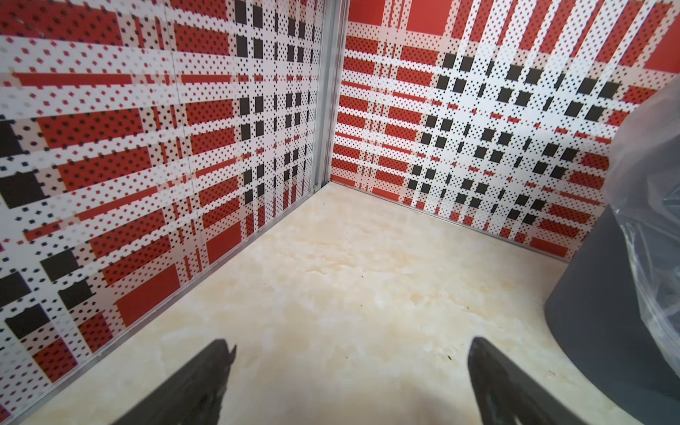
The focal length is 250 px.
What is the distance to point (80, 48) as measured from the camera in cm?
18.7

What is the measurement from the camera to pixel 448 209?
0.571m

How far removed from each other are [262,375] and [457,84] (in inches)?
20.46

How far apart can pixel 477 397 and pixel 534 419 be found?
1.17 inches

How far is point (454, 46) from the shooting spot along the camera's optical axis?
1.418 feet

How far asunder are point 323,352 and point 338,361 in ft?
0.056

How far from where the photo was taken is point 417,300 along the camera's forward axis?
32.8 cm

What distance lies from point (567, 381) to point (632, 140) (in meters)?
0.242

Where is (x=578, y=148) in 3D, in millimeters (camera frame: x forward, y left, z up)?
(430, -430, 107)

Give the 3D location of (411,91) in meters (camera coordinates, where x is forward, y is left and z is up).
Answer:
(0.491, -0.144, 0.227)

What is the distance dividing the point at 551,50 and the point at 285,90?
44.0 centimetres

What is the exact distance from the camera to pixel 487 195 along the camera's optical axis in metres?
0.525

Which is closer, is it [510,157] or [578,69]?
[578,69]

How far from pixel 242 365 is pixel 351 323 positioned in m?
0.118

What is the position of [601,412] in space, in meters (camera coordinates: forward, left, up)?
(0.240, -0.263, -0.189)

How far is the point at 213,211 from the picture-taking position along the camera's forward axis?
36.3 centimetres

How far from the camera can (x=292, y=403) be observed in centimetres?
21.4

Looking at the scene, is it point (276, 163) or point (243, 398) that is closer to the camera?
point (243, 398)

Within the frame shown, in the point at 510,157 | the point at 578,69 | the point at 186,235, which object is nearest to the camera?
the point at 186,235

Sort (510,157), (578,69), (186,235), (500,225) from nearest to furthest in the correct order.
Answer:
(186,235)
(578,69)
(510,157)
(500,225)

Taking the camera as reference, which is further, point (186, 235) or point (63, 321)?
point (186, 235)

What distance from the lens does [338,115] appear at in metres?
0.564

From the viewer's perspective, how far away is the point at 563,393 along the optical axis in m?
0.251
